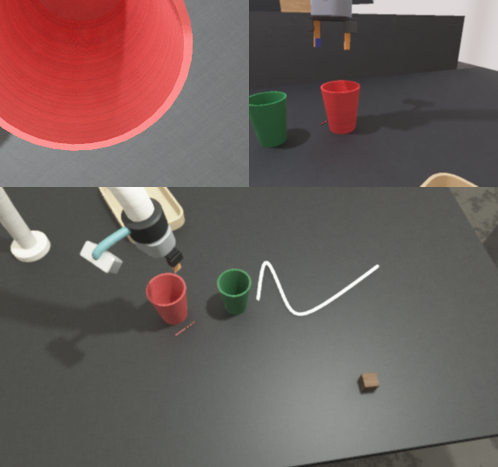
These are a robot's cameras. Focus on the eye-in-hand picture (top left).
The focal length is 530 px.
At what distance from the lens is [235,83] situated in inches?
12.24

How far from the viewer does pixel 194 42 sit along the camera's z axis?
297mm

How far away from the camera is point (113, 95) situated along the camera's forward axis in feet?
0.738

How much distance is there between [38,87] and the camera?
0.743 ft

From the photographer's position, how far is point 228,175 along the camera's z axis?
1.129ft

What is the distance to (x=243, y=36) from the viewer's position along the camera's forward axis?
0.296 meters
